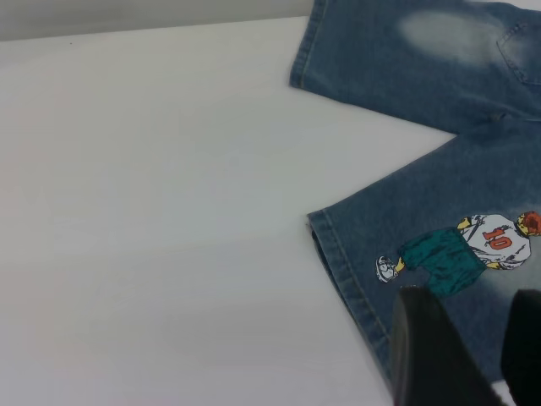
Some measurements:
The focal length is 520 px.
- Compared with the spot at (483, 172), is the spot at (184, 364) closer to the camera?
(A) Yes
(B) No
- A
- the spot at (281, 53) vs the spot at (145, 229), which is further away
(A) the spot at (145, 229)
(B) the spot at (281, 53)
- B
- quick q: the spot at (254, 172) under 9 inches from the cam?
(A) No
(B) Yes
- A
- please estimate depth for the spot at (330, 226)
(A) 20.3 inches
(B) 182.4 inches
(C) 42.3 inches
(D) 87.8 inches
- A
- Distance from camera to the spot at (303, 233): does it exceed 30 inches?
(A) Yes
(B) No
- B
